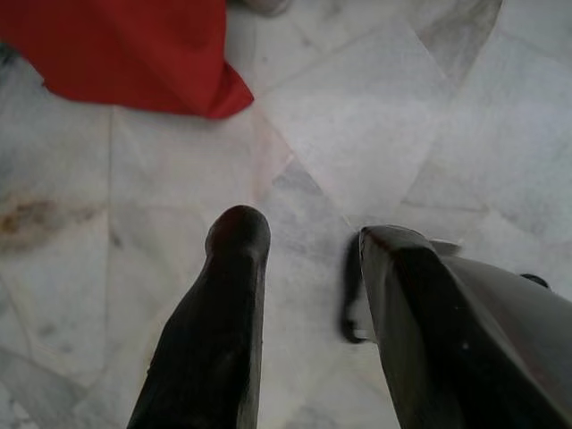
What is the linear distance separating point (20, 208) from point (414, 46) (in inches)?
30.41

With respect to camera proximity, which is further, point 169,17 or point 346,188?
point 346,188

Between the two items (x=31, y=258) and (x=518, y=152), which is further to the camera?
(x=31, y=258)

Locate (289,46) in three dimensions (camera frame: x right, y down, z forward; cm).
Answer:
(0.1, -29.5, 63.3)

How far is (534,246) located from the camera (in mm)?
611

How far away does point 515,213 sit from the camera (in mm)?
612

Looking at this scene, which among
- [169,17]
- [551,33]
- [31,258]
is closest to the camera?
[169,17]

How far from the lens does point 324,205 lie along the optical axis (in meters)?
0.635

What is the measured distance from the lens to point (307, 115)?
0.634 m

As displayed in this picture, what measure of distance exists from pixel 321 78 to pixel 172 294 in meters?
0.470

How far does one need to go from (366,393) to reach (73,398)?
54.6 centimetres

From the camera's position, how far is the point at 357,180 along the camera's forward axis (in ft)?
2.068

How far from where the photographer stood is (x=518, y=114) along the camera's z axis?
60.9cm

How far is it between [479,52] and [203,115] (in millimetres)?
479

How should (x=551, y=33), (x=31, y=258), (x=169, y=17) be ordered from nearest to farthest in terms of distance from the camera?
(x=169, y=17), (x=551, y=33), (x=31, y=258)

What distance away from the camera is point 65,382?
0.679m

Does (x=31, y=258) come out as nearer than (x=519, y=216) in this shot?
No

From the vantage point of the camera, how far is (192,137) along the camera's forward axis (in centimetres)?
64.7

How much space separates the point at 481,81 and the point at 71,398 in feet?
3.074

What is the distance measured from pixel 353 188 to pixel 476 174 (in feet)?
0.690

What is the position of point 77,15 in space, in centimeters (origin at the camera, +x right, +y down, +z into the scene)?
(-24.5, -23.0, 41.7)

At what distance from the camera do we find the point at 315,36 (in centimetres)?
63.0

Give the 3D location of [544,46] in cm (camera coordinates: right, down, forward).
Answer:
(43.1, -28.1, 60.5)
